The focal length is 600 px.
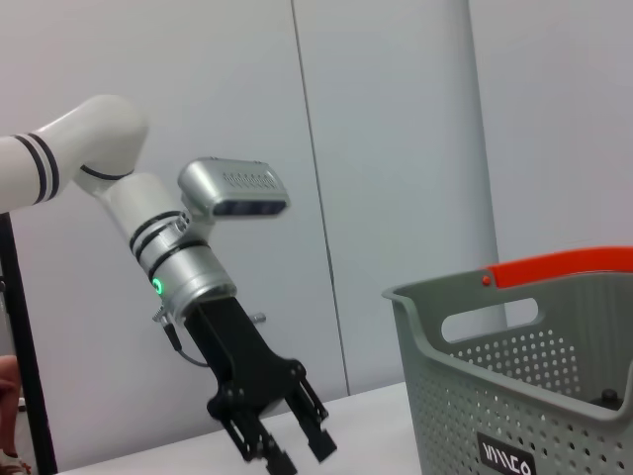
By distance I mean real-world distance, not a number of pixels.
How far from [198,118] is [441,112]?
356mm

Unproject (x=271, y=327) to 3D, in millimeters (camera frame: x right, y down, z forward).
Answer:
(-72, 122, 834)

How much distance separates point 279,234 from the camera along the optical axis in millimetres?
827

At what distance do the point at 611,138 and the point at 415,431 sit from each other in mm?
415

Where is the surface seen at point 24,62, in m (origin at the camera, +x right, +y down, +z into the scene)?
(-0.352, -0.208, 0.713)

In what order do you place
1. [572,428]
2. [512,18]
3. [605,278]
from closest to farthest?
[572,428] < [605,278] < [512,18]

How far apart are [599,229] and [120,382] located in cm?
62.4

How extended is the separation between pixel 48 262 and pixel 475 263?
23.66 inches

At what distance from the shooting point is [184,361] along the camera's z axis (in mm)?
797

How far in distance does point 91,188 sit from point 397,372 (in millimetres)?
539

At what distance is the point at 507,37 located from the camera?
80.9cm

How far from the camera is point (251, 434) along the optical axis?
1.414 feet

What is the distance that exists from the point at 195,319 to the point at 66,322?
344mm

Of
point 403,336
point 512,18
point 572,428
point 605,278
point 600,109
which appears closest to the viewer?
point 572,428

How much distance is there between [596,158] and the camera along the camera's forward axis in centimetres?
71.2

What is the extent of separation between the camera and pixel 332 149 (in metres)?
0.841

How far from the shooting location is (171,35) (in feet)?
2.495

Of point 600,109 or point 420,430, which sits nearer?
point 420,430

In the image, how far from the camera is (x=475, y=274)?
1.889 ft

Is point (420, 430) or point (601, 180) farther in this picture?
point (601, 180)

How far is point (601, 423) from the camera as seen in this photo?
0.982 ft

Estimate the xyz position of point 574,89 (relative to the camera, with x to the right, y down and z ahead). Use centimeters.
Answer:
(30.1, -18.0, 72.4)

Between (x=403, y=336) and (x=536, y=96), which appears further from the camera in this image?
(x=536, y=96)
